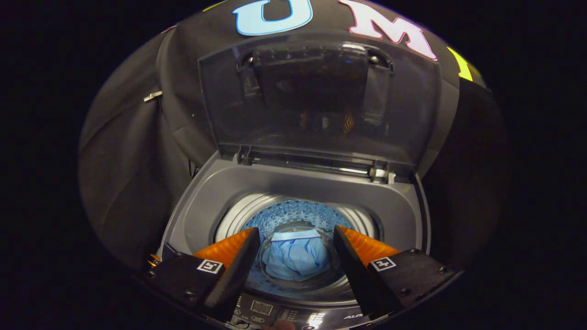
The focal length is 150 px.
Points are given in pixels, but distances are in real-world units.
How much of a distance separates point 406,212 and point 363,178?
0.307 ft

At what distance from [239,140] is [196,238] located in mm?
206

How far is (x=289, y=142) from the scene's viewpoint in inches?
9.03

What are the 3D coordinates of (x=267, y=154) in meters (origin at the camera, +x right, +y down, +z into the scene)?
(-0.050, -0.032, 0.244)

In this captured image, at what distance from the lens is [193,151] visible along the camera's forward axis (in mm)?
744

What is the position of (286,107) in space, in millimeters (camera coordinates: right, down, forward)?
(-16, -100, 188)

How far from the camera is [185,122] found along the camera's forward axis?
623 mm

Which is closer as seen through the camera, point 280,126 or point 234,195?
point 280,126

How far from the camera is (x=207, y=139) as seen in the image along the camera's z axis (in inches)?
27.75

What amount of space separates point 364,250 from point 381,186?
13.5 cm

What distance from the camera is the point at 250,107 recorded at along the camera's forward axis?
0.195m

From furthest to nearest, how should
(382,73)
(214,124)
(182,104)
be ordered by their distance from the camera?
1. (182,104)
2. (214,124)
3. (382,73)

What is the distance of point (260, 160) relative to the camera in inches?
9.94

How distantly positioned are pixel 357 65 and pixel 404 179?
0.207 metres

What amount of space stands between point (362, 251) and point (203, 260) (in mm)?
115

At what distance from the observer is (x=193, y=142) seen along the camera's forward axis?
0.713 meters

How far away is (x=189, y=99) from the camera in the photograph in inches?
20.13

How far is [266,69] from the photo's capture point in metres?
0.148

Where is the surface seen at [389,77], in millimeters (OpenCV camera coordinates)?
(113, -133, 122)

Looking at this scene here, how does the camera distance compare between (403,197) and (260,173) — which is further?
(260,173)

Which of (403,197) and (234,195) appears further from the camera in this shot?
(234,195)

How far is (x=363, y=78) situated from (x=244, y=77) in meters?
0.158

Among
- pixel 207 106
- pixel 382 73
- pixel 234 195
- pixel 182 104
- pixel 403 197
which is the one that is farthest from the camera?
pixel 182 104
